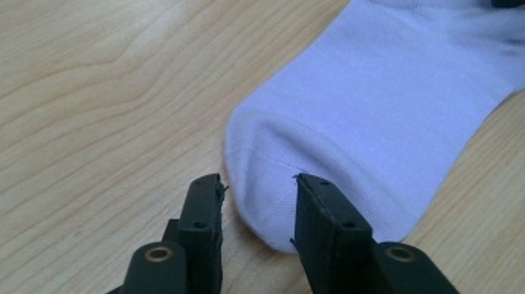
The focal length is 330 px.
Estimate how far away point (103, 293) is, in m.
0.11
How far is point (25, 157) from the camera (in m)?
0.13
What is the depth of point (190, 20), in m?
0.16
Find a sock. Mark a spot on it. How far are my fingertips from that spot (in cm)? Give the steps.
Where the fingertips would meet: at (252, 204), depth ≈ 11.4 cm
Sock: at (365, 118), depth ≈ 14.0 cm
Forward = object depth − fingertip depth = 14.0 − 11.4 = 2.6 cm
Right of the fingertips ≈ 5.0 cm
Down from the fingertips ≈ -3.5 cm
Total distance = √(forward² + right² + down²) = √(2.6² + 5.0² + (-3.5)²) = 6.6 cm
